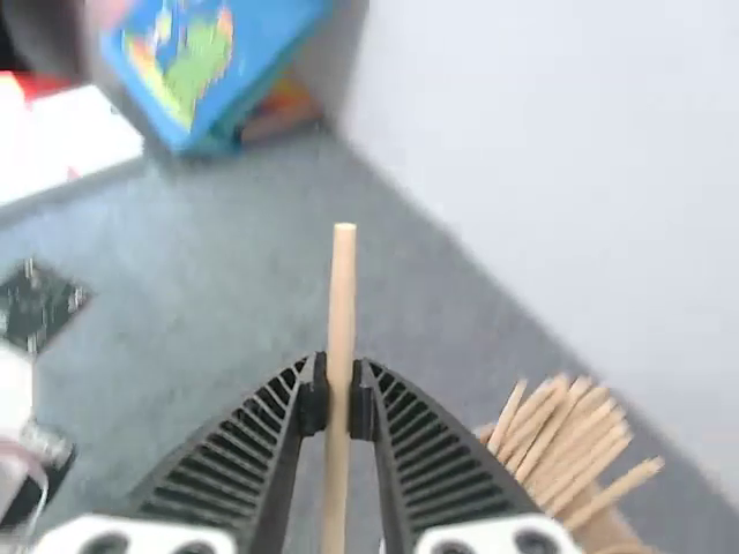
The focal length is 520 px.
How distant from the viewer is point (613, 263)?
0.470m

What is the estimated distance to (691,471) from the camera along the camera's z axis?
46.1 centimetres

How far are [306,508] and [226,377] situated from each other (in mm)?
119

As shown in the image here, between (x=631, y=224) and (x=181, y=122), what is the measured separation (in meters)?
0.444

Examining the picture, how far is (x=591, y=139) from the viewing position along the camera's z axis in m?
0.440

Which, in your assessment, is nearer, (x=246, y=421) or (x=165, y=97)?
(x=246, y=421)

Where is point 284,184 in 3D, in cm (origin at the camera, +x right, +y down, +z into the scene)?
(-10.6, -10.3, 57.1)

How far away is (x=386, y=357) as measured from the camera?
0.464 metres

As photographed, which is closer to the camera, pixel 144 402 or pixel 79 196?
pixel 144 402

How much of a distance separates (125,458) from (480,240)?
39.3 centimetres

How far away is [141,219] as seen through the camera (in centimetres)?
49.9

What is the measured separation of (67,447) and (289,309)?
7.67 inches

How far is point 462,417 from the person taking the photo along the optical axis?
1.457ft

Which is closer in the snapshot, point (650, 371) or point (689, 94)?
point (689, 94)

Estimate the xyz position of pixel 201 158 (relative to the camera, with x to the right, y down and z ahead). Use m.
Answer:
(-0.196, -0.130, 0.568)

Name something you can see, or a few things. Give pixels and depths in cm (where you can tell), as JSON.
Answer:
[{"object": "colourful box", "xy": [196, 58], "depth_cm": 55.1}, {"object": "wooden chopstick", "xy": [342, 300]}]

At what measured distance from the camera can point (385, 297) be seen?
0.505 meters

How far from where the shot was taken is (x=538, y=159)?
0.483 m
